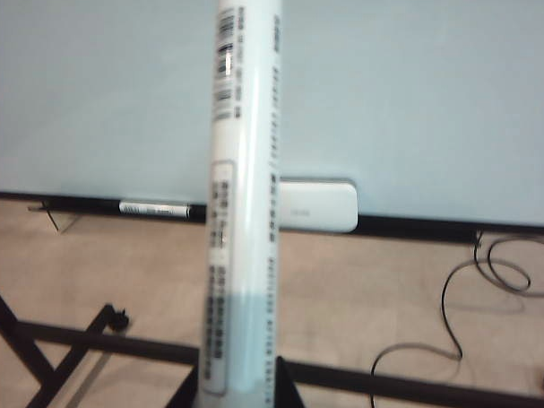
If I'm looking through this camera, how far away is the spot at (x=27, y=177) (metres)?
Around 0.61 metres.
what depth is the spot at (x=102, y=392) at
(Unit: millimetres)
Around 1106 millimetres.
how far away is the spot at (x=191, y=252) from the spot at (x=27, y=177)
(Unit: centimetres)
Around 95 centimetres.
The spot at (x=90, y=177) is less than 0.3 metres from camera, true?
No.
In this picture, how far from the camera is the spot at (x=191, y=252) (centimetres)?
Around 154 centimetres.
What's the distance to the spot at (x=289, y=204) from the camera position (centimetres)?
Around 47 centimetres.
